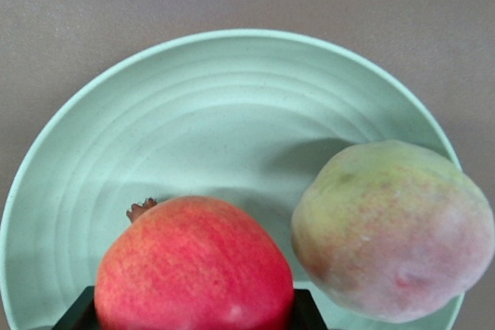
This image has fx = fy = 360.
Question: Before grasping the yellow-pink peach seen at (394, 228), what lateral and vertical alignment move is needed? No need to be exact. Reply in plain English.
Answer: 73 millimetres to the right and 41 millimetres up, roughly.

Question: Give me the in-plane correction for aiming the gripper at the plate seen at (205, 103). No need to be exact. Reply in plain English.
Answer: Needs 2 millimetres to the right and 90 millimetres up to point at the plate seen at (205, 103).

Question: What's the approach-axis offset to the plate seen at (205, 103) from the fingertips? No need to be exact. Reply in plain English.
Answer: That'd be 19 millimetres.

Question: Is the pomegranate seen at (196, 284) less than 20 millimetres from where the fingers end? Return a boolean.
Answer: False

